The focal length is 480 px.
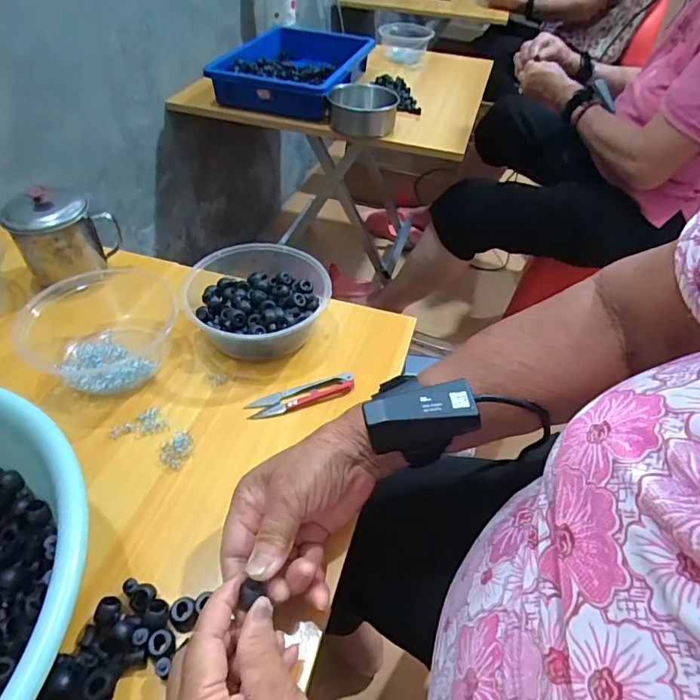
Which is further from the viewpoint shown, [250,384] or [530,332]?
[250,384]

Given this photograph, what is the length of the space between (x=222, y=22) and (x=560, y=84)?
706 mm

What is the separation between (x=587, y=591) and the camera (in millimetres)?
185

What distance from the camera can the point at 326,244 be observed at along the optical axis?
1453 millimetres

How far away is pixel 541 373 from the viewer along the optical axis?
0.317 meters

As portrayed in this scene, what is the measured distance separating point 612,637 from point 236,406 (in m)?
0.337

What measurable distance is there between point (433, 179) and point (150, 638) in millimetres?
1496

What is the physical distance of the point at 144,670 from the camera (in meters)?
0.302

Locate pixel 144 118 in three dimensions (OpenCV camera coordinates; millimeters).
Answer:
(-374, -422, 877)

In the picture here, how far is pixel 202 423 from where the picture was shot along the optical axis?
1.406 ft

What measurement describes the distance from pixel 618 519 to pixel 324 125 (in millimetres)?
839

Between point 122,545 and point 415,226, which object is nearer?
point 122,545

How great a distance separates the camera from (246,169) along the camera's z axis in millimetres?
1222

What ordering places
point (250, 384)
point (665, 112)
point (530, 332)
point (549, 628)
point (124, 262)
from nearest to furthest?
1. point (549, 628)
2. point (530, 332)
3. point (250, 384)
4. point (124, 262)
5. point (665, 112)

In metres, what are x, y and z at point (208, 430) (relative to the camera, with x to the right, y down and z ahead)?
(-0.125, 0.071, 0.424)

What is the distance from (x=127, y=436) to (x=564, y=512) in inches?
13.84

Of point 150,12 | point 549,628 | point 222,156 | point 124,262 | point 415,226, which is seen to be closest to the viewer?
point 549,628

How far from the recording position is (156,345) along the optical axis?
49.0 centimetres

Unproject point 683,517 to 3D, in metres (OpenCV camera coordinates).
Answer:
(0.111, 0.056, 0.161)

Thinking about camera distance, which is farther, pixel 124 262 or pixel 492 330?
pixel 124 262

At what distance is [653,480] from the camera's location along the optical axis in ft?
0.583

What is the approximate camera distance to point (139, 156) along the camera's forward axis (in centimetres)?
90.1

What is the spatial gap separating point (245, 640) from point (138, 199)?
2.943 ft
